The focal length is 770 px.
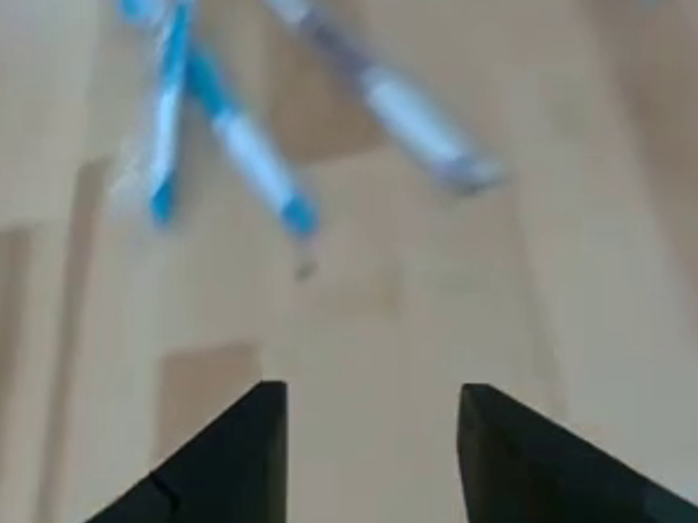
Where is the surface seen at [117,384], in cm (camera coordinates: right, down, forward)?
(-8.4, 4.5, 27.3)

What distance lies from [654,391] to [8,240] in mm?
258

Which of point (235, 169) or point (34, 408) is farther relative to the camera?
point (235, 169)

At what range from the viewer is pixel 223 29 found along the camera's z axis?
0.363 meters

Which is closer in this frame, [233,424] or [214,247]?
[233,424]

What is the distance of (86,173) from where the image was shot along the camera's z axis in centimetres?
33.3

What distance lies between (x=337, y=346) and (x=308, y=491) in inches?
1.96

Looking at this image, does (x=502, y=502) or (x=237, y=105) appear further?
(x=237, y=105)

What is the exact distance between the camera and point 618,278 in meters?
0.255

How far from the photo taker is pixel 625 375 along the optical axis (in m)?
0.238

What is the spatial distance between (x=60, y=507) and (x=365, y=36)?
0.226 m

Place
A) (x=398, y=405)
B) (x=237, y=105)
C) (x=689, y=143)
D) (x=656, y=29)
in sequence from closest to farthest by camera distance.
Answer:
(x=398, y=405), (x=689, y=143), (x=656, y=29), (x=237, y=105)

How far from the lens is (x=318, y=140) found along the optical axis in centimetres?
31.3

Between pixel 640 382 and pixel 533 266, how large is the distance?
5.1 centimetres

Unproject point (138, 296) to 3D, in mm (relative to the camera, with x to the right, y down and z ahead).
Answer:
(-81, 14, 292)

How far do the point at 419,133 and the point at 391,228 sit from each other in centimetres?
4.0

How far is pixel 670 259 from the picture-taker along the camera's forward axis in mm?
254

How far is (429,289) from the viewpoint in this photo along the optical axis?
10.53 inches

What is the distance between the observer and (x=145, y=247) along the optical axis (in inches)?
11.96

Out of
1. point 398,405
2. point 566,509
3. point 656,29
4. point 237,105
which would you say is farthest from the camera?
point 237,105

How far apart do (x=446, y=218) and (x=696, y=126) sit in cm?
9.3

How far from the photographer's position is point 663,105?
11.24 inches

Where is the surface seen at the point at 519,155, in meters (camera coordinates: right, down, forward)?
(0.062, -0.039, 0.288)
